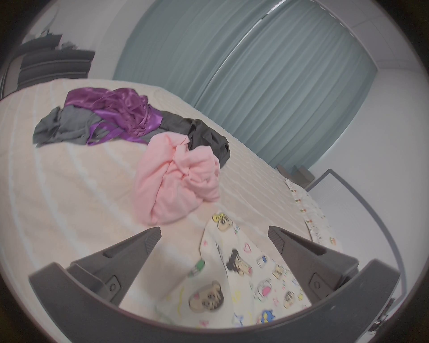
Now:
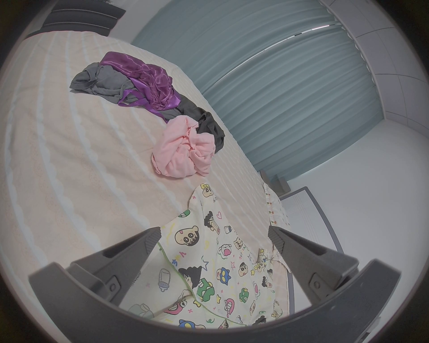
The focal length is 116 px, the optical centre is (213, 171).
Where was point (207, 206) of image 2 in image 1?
[228, 244]
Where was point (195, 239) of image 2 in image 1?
[219, 301]
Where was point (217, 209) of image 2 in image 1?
[243, 241]
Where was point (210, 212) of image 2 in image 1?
[233, 250]
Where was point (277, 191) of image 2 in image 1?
[301, 183]
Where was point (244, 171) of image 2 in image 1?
[261, 174]
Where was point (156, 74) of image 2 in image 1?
[125, 96]
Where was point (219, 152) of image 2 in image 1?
[227, 163]
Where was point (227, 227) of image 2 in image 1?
[261, 258]
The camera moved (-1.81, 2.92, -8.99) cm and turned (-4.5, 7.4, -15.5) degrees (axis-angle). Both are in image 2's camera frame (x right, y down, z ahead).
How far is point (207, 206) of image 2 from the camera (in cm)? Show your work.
In image 1: (228, 244)
Lens distortion: too large to triangulate
Depth ≈ 29.4 cm
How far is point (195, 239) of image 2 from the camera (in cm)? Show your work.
In image 1: (219, 301)
Lens distortion: too large to triangulate
Depth ≈ 20.3 cm
